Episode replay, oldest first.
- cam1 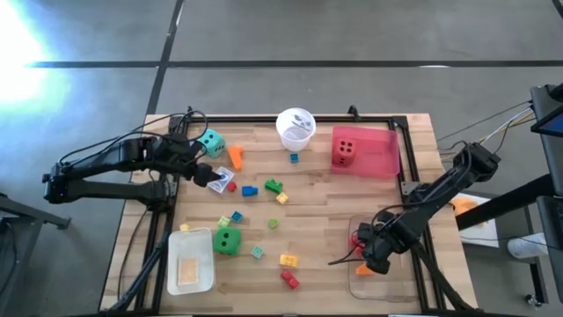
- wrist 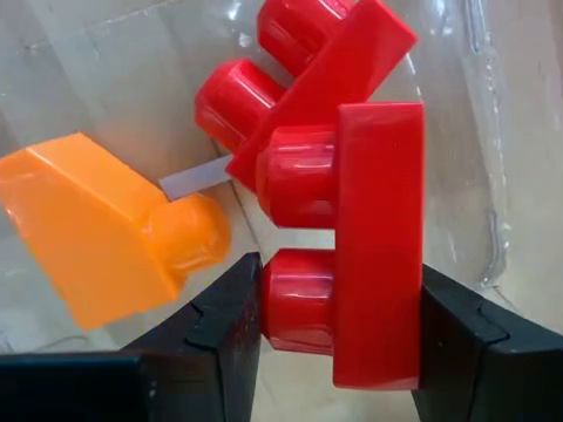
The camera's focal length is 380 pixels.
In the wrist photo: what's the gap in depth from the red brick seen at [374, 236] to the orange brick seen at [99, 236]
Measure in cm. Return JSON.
{"value_cm": 4.2}

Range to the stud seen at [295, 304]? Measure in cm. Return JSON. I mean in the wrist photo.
{"value_cm": 8.9}

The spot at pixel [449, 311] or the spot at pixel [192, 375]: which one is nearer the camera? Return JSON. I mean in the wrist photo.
{"value": "spot at pixel [192, 375]"}

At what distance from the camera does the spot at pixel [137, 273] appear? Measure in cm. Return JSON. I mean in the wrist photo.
{"value_cm": 12.7}

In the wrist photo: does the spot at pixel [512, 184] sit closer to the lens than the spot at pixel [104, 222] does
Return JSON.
{"value": false}

